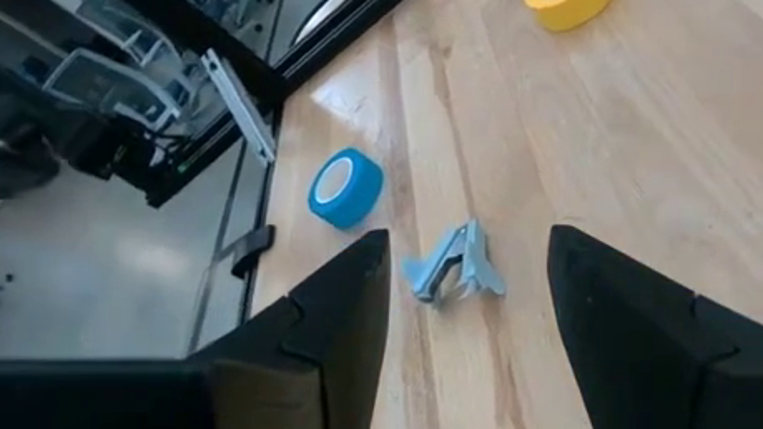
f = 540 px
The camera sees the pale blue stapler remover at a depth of 0.31 meters.
